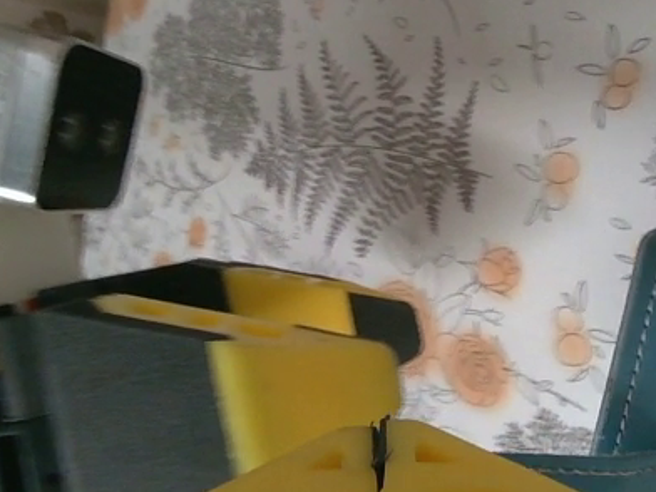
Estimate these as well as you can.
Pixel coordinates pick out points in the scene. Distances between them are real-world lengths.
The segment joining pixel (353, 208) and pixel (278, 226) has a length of 58 millimeters.
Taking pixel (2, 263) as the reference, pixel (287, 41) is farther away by 163 millimeters.
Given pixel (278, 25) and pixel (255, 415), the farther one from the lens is pixel (278, 25).
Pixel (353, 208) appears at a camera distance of 298 millimeters.
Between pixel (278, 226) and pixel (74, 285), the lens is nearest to pixel (74, 285).
